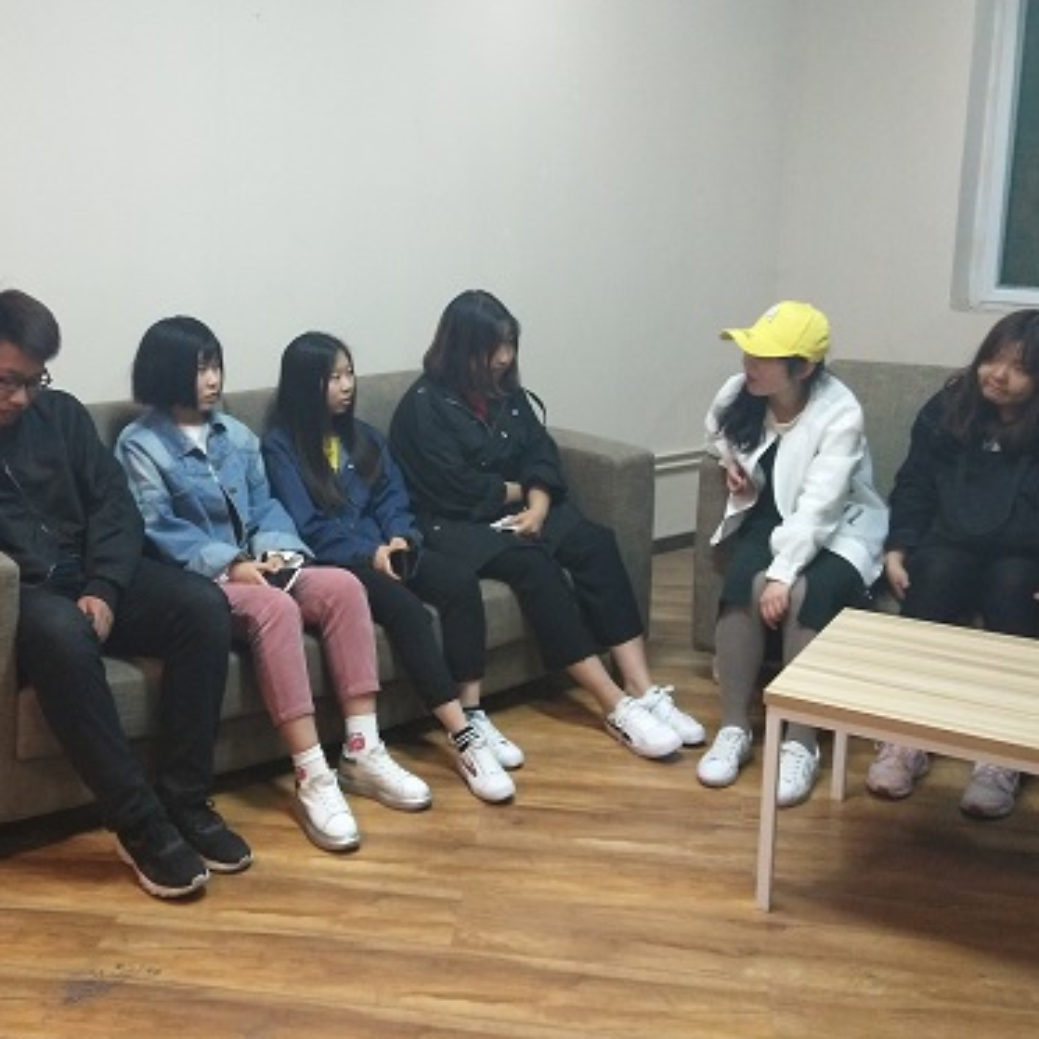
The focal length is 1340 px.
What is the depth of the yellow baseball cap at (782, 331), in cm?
325.5
